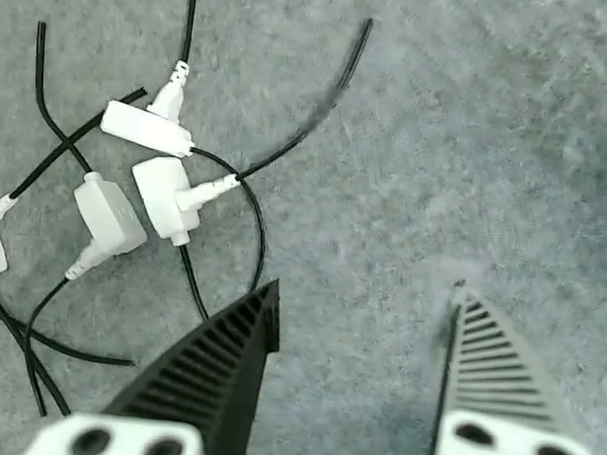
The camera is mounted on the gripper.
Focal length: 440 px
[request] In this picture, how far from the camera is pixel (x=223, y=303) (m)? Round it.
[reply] 0.30 m
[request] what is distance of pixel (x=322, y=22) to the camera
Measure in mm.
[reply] 270 mm
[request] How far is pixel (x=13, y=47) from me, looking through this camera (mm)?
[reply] 328 mm
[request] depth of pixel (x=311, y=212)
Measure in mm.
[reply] 278 mm
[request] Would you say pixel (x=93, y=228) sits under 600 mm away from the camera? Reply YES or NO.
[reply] YES
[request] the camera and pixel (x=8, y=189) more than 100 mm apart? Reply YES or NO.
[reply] YES
